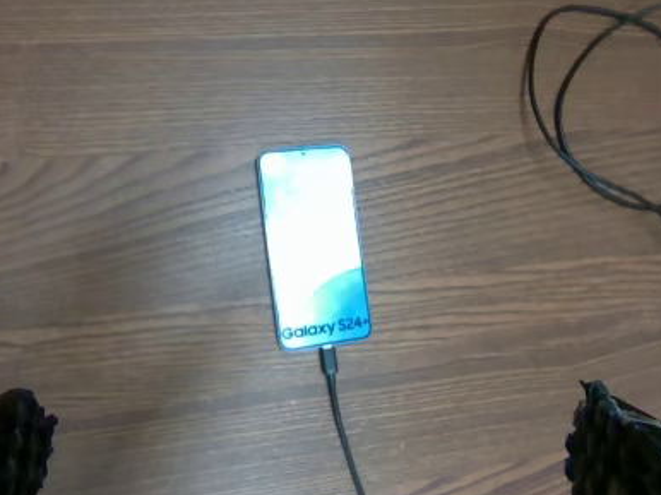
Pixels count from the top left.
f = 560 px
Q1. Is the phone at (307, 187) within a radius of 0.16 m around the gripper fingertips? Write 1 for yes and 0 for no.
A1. 0

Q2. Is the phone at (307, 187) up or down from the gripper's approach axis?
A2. down

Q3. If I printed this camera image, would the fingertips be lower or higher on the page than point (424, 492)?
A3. higher

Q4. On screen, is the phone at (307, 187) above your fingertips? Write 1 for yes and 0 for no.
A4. 1

